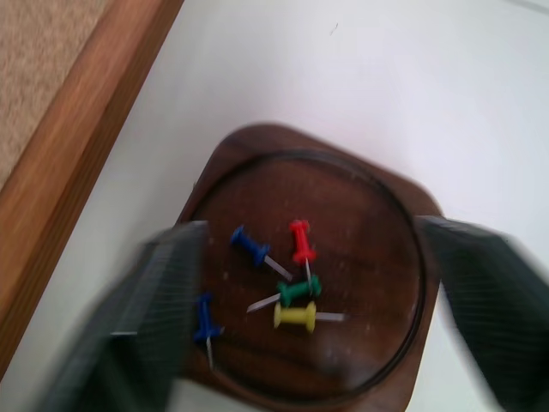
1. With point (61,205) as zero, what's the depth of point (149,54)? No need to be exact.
3 cm
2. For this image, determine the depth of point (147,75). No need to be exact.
13 cm
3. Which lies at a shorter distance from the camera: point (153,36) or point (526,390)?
point (526,390)
